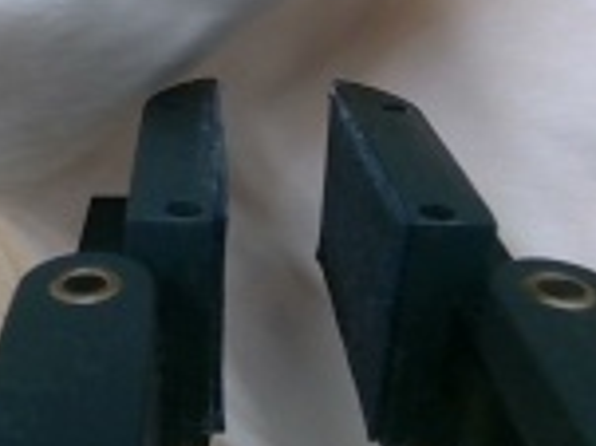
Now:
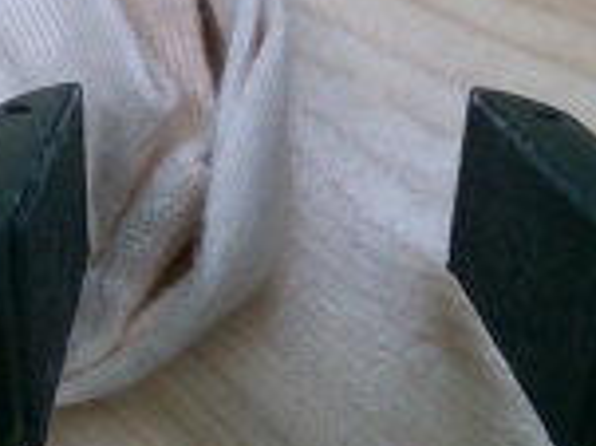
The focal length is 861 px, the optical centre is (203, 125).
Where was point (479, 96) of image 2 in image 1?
on the gripper
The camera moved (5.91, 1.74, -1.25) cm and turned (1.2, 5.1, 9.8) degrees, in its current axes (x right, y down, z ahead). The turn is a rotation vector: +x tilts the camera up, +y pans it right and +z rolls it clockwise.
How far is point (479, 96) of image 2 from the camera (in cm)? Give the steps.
Match in image 1: it moves with the camera, so can't triangulate
Estimated depth ≈ 9.3 cm
